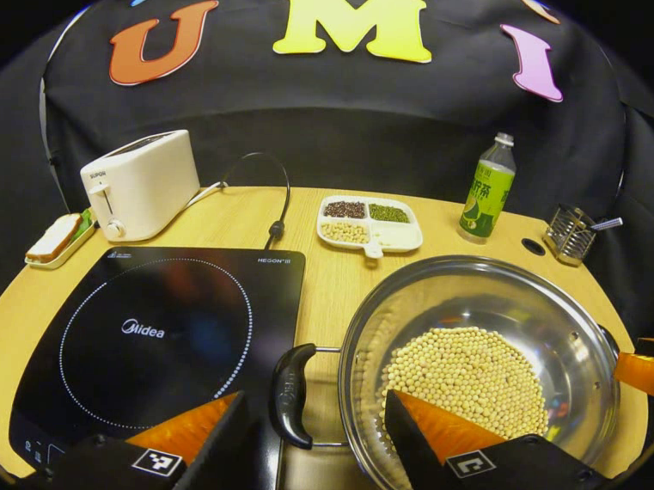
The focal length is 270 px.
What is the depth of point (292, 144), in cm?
51.4
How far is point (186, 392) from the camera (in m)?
0.15
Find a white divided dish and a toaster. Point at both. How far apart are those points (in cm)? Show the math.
White divided dish: at (370, 224), depth: about 38.3 cm
Toaster: at (143, 185), depth: about 29.4 cm
Gap in the image plane: about 32.0 cm
Depth gap = 38.3 - 29.4 = 8.9 cm
Straight-line distance = sqrt(gap in the image plane^2 + depth gap^2) = sqrt(32.0^2 + 8.9^2) = 33.2 cm
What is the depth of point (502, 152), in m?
0.29
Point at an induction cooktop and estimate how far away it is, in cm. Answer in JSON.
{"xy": [155, 339], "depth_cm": 18.0}
